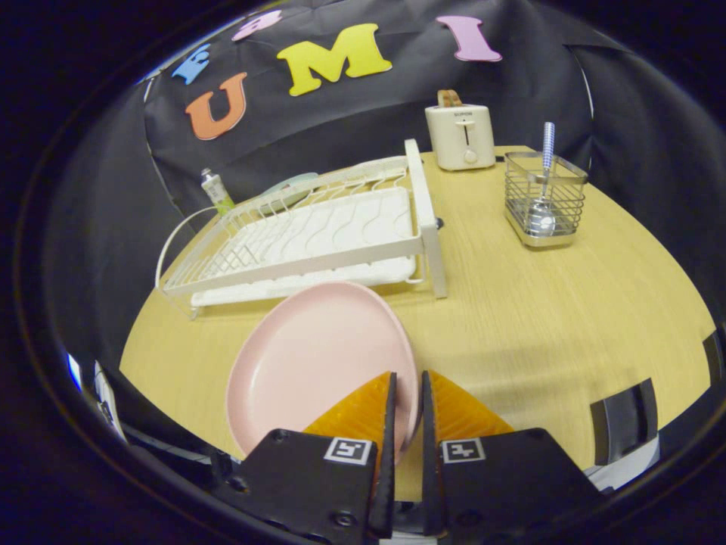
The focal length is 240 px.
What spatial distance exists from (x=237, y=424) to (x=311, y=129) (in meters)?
0.851

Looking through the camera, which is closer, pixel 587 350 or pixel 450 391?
pixel 450 391

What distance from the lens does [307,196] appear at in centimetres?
54.7

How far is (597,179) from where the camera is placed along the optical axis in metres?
0.506

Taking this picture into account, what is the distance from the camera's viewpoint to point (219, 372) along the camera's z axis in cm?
25.4

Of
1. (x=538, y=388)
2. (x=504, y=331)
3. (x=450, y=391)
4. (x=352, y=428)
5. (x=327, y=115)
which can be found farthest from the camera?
(x=327, y=115)

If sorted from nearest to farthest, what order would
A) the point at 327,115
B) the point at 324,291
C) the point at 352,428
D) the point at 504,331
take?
the point at 352,428 → the point at 504,331 → the point at 324,291 → the point at 327,115

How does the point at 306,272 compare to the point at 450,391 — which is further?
the point at 306,272

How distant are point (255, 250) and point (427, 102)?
67.1cm

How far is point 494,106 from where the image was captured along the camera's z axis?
50.1 cm

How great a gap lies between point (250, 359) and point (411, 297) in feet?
0.619

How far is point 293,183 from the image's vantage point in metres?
0.667

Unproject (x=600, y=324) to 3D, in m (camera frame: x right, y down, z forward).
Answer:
(0.220, 0.057, 0.142)

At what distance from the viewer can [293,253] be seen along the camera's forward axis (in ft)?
1.172

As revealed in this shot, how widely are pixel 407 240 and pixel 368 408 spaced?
14.9 centimetres

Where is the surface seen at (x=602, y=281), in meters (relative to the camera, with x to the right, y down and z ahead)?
(0.260, 0.010, 0.170)

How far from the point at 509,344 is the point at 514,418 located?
0.077 m

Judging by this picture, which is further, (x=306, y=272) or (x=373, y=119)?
(x=373, y=119)

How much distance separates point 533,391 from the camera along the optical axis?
13.2cm

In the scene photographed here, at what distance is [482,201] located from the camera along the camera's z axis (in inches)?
13.57

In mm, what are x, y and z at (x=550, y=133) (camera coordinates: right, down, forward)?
(194, -185, 164)

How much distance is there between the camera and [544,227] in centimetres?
21.9

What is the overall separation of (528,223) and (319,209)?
34.5 cm
